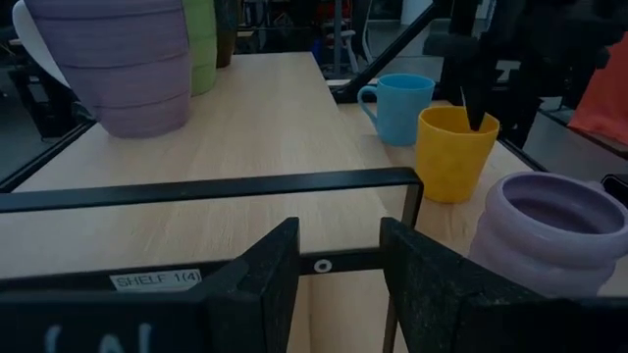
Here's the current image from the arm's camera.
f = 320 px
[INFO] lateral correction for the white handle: Left.
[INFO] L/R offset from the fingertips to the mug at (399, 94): 114 mm right.
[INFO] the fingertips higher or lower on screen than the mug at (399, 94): Lower.
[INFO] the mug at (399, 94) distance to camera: 476 mm.
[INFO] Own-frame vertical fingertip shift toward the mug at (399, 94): Up.
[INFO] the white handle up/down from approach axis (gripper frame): 77 mm up.
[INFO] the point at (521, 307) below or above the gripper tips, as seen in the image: Below.
